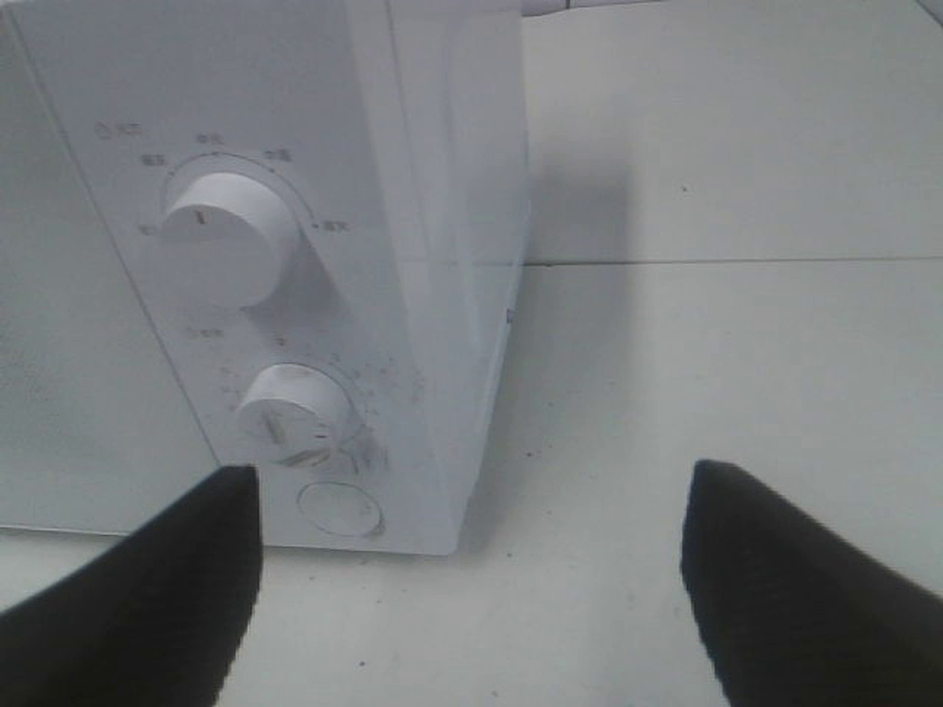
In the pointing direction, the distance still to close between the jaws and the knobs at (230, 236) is 10.4 cm.
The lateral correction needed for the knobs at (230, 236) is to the left.
